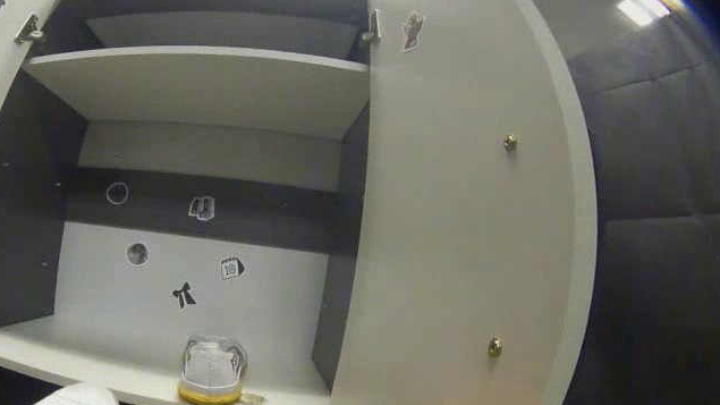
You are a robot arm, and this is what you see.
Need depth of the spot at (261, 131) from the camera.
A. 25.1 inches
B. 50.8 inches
A
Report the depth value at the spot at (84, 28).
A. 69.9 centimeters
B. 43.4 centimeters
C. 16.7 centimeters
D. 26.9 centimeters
B
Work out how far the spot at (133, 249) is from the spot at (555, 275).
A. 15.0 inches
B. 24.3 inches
B
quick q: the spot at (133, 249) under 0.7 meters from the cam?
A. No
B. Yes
B
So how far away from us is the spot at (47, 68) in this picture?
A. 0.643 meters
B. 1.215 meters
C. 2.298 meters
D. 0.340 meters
D
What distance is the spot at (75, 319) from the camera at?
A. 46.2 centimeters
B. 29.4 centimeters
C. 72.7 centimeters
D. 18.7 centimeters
A
